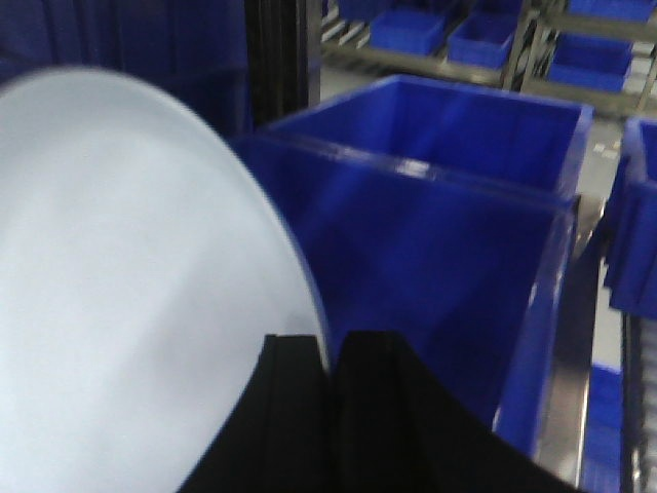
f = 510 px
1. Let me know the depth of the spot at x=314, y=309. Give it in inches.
Its depth is about 5.1 in.
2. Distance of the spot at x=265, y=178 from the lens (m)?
I'd estimate 0.558 m.
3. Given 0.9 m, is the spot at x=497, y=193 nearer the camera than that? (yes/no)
Yes
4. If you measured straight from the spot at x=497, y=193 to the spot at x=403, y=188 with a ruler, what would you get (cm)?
8.9 cm
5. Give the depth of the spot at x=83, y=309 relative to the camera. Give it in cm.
It's roughly 18.2 cm from the lens.
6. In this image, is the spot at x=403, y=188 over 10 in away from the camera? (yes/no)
Yes
